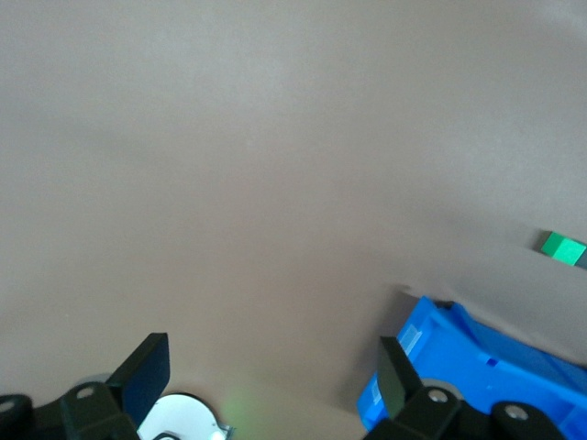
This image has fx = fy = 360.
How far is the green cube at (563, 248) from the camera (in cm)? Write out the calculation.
Physical span ≈ 3.3 cm
Opposite edges: (559, 259), (568, 238)
Span in pixels = √((568 − 559)² + (259 − 238)²) = 23 px
Distance from the camera = focal length × physical span ÷ span in pixels = 360 × 3.3 ÷ 23 = 51.7 cm
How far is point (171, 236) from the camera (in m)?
0.599
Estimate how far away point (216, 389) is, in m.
0.668
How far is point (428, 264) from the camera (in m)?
0.560
